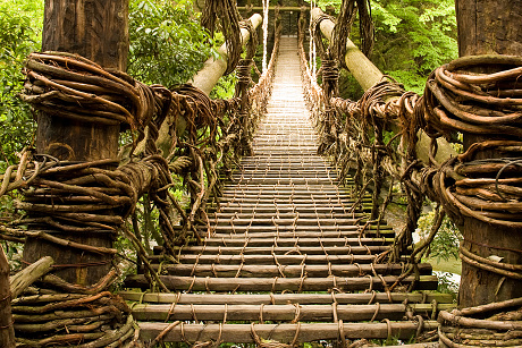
> Tell me how far into the scene the rope lashing located at (85, 91) sits, measured from the camera.
Approximately 3.0m.
> What's the end-to-end length of the horizontal log located at (292, 297)?
Approximately 2.1m.
> Distance of the rope lashing located at (85, 91) relative to the horizontal log located at (292, 297)?
Approximately 1.8m.
